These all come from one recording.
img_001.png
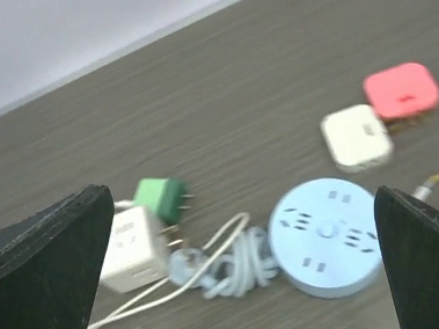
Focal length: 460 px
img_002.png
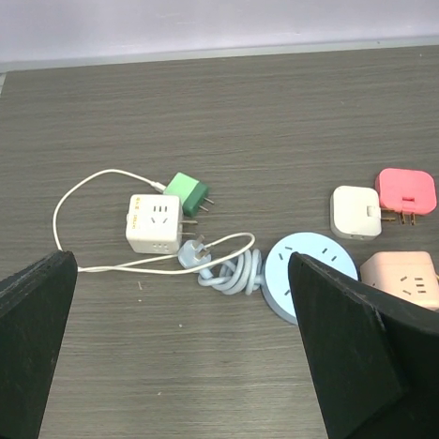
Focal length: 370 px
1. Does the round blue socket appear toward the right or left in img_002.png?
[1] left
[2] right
[2] right
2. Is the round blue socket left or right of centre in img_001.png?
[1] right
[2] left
[1] right
